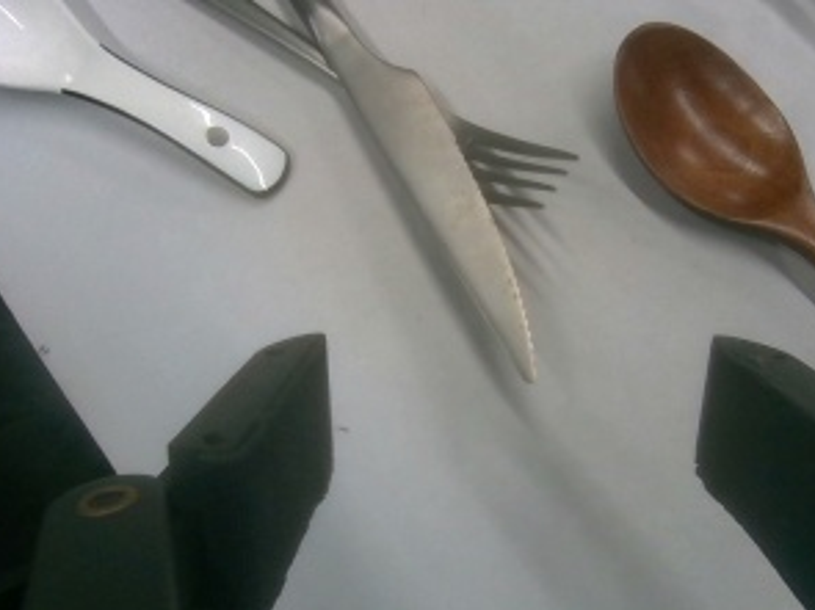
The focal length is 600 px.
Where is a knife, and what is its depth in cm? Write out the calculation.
Position in the image: (390, 92)
Endpoints: (410, 192), (462, 160)
Apparent size = √((462 - 410)² + (192 - 160)²) = 61 px
True size ≈ 1.7 cm
Distance from the camera = focal length × true size / apparent size = 600 × 1.7 / 61 = 16.7 cm
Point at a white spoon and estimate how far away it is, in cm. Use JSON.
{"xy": [4, 42], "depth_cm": 18.0}
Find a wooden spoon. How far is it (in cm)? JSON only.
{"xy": [711, 136], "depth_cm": 16.3}
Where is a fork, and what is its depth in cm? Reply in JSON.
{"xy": [495, 153], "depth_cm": 18.0}
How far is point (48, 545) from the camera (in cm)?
5.7
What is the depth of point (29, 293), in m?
0.17
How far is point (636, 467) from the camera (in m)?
0.16
